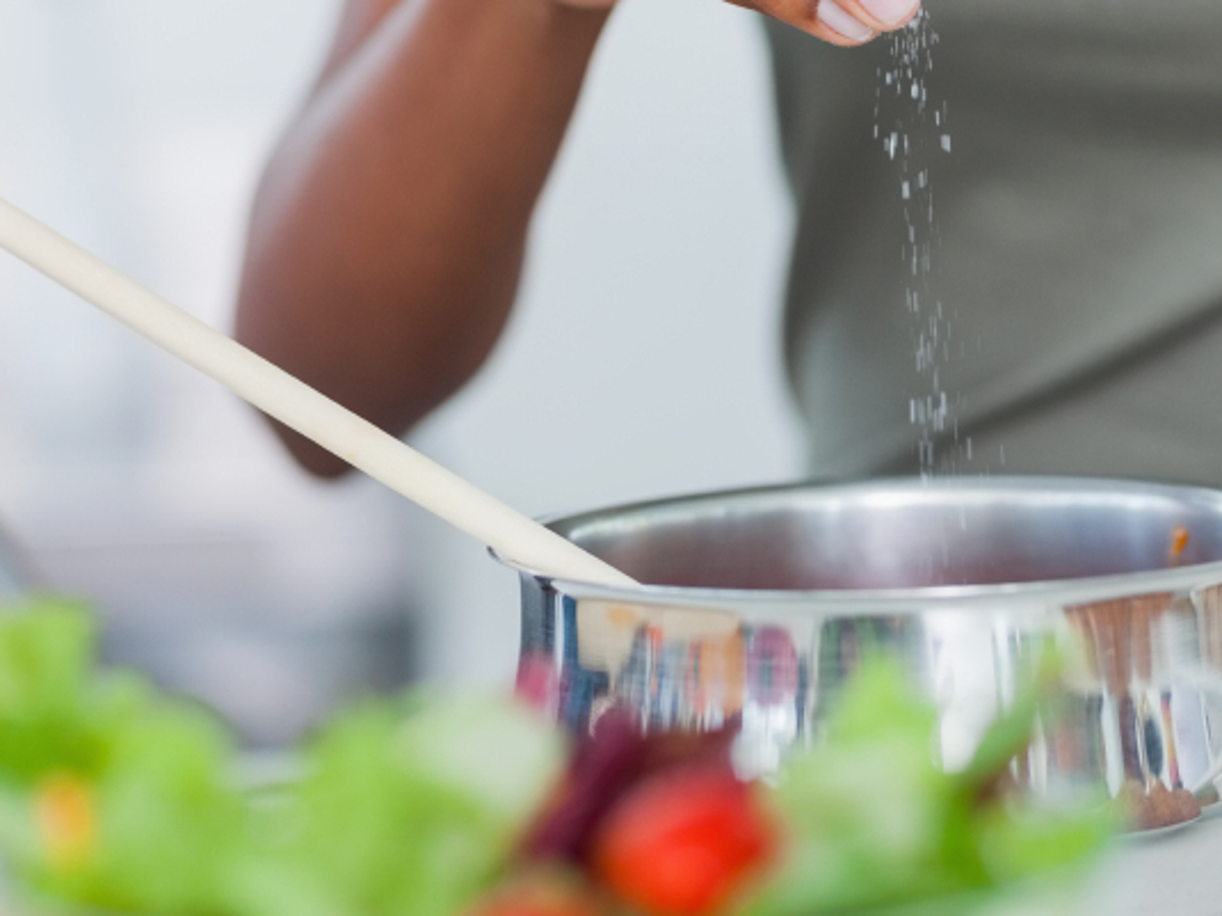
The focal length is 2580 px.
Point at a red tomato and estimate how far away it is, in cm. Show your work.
Position in the image: (684, 846)
Edges: (606, 885), (759, 807)
Span in pixels = √((759 - 606)² + (885 - 807)²) = 172 px
Physical span ≈ 2.7 cm
Depth = focal length × physical span / span in pixels = 2580 × 2.7 / 172 = 40.5 cm
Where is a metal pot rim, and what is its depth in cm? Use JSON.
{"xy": [978, 592], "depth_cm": 54.5}
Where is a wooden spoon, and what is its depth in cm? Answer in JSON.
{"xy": [270, 387], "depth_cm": 61.6}
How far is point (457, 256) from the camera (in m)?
0.922
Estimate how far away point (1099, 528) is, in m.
0.718
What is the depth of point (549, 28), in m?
0.835
